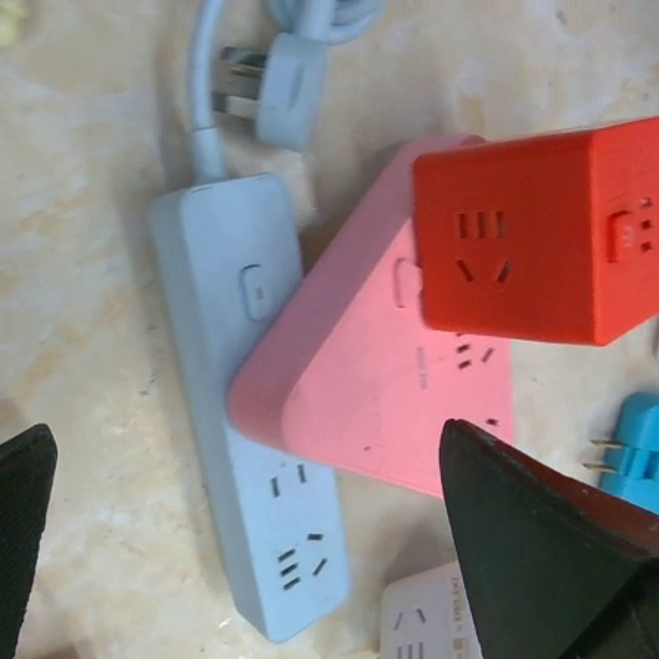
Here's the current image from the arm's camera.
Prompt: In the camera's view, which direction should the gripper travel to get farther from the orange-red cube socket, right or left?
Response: left

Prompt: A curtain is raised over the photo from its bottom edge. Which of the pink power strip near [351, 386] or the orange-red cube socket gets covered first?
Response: the pink power strip

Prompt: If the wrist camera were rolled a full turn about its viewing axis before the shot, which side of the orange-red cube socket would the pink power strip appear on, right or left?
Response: left

